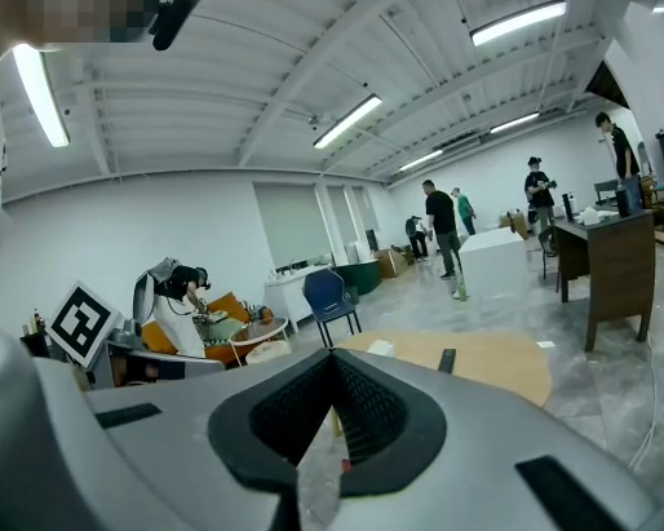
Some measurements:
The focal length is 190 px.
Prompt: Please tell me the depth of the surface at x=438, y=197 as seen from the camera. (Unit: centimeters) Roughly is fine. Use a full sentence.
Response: In camera coordinates, the surface at x=438, y=197 has a depth of 281 centimeters.

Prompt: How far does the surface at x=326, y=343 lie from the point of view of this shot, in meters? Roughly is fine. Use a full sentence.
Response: The distance between the lens and the surface at x=326, y=343 is 2.00 meters.

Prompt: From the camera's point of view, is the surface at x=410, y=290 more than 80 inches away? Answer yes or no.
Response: yes

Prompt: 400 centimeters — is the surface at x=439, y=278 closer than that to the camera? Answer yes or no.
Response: yes

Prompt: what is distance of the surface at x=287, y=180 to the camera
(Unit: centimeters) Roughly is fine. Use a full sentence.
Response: Along the camera's viewing axis, the surface at x=287, y=180 is 353 centimeters out.

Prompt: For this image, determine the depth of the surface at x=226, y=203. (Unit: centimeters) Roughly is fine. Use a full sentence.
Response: The distance from the camera to the surface at x=226, y=203 is 267 centimeters.

